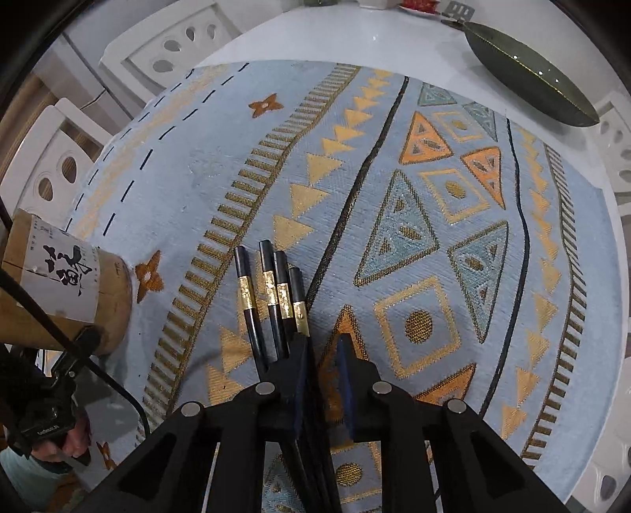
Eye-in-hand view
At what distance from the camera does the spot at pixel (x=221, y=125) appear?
8.0 in.

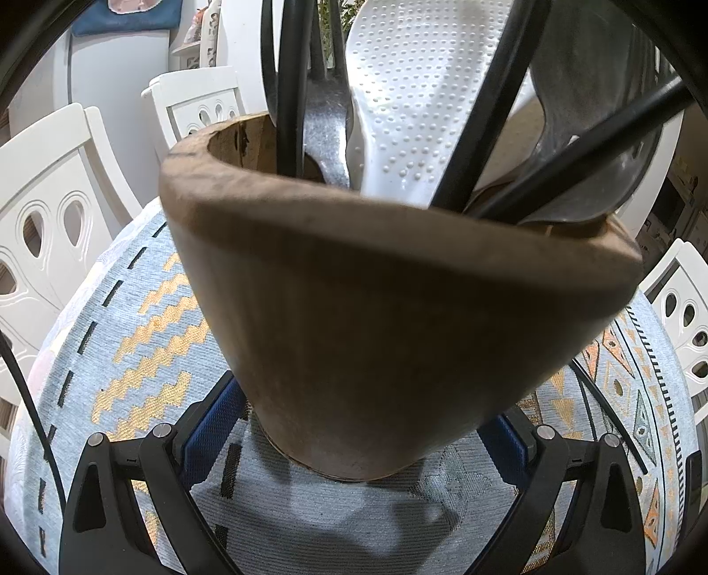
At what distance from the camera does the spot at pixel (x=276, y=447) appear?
4.2 in.

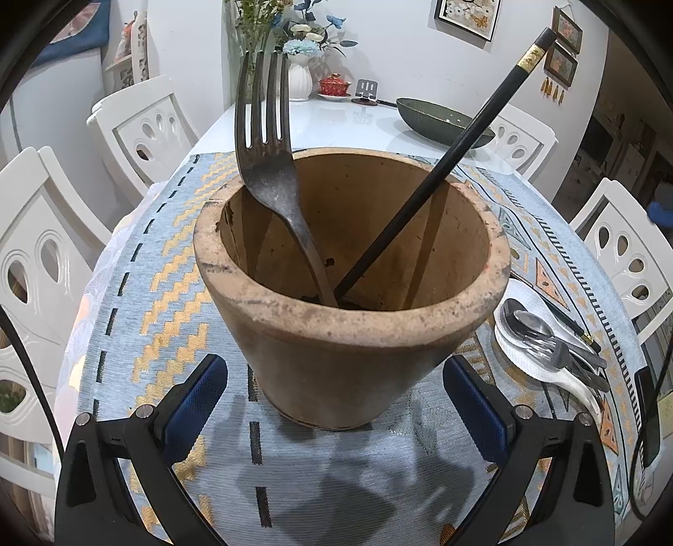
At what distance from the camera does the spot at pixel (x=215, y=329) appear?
6.7 in.

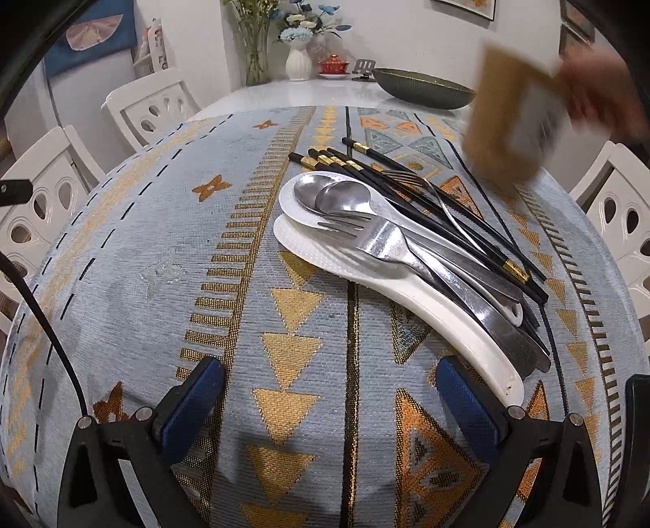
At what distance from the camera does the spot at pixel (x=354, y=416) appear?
3.8 in.

